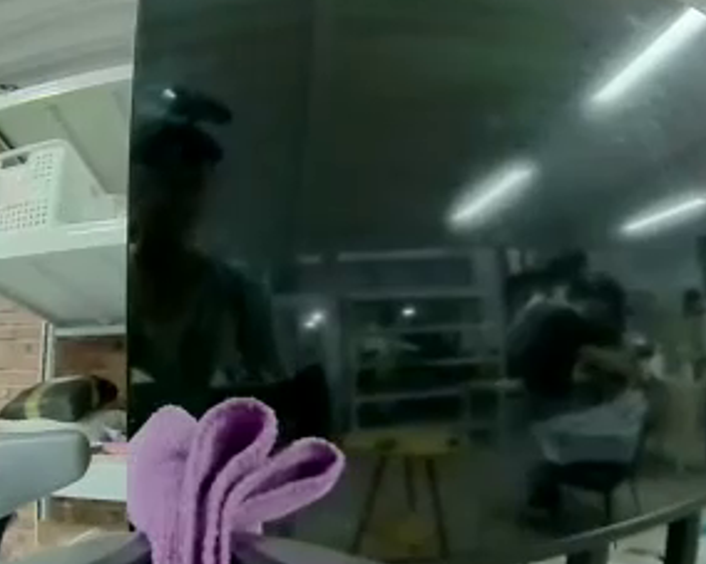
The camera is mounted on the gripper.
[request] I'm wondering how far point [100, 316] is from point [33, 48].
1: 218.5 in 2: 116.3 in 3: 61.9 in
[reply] 3
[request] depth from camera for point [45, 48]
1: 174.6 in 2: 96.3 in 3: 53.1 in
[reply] 3
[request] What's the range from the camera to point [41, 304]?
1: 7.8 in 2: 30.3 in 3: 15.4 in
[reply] 2
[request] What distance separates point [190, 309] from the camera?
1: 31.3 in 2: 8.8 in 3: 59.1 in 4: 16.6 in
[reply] 2
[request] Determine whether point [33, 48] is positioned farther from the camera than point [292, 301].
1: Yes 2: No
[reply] 1
